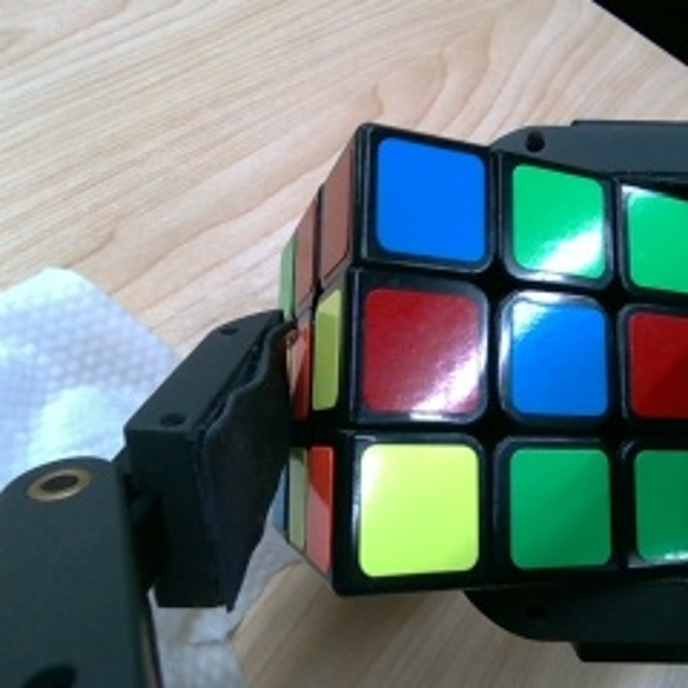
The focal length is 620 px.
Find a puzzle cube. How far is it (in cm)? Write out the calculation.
Location: (497, 279)
Edge pixels: (497, 153), (497, 583)
Span in the image = 583 − 153 = 430 px
True span ≈ 5.7 cm
Distance from the camera = focal length × true span / span in the image = 620 × 5.7 / 430 = 8.2 cm
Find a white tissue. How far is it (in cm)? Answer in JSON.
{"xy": [41, 368], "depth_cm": 16.1}
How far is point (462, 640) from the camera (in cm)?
16.1
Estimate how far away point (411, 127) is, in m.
0.267
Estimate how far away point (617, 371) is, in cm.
9.3
